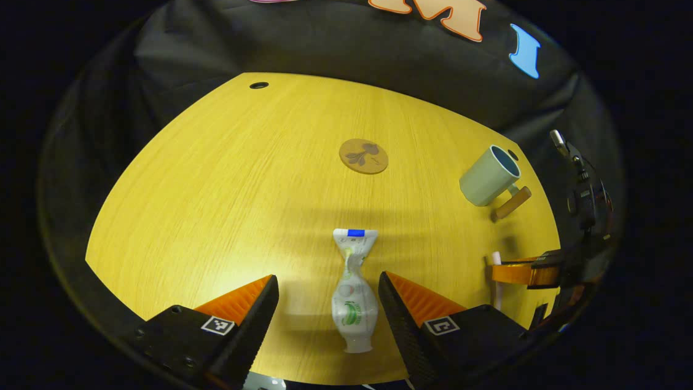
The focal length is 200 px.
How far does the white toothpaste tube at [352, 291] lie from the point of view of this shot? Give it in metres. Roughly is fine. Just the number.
0.16
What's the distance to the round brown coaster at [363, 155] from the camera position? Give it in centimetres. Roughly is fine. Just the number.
31
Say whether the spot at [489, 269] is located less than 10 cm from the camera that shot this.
no
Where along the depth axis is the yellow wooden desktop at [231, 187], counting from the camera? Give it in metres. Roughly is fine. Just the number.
0.23
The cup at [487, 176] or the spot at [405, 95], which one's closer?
cup at [487, 176]
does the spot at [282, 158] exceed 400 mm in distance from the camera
no
